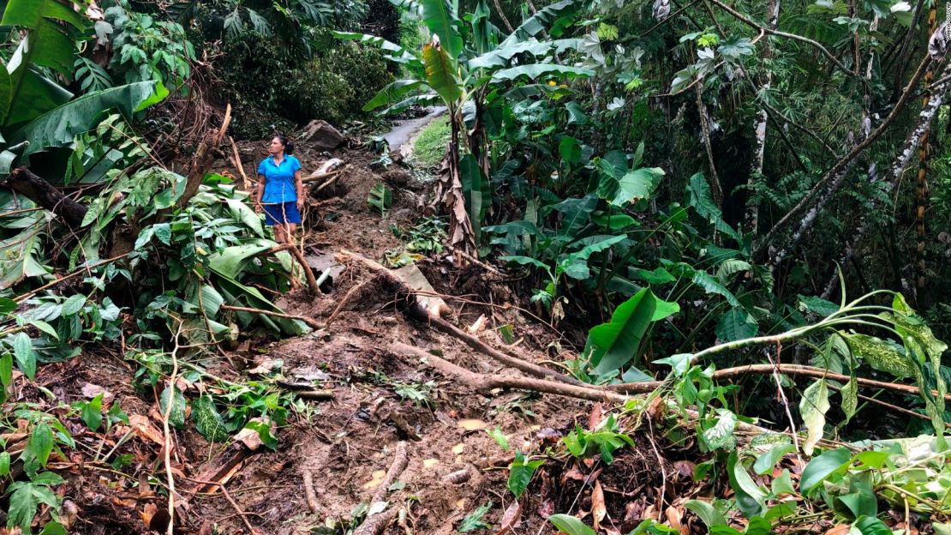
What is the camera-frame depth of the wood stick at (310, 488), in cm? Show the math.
Opposite edges: (304, 468), (316, 513)
Real size across the line of sight ≈ 24.3 cm
Size in pixels = √((316 − 304)² + (513 − 468)²) = 47 px
Focal length ≈ 610 px
Depth = focal length × real size ÷ size in pixels = 610 × 24.3 ÷ 47 = 315.4 cm
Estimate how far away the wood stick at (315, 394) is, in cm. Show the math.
Opposite edges: (296, 395), (334, 395)
Real size across the line of sight ≈ 24.4 cm
Size in pixels = 334 − 296 = 38 px
Depth = focal length × real size ÷ size in pixels = 610 × 24.4 ÷ 38 = 391.7 cm
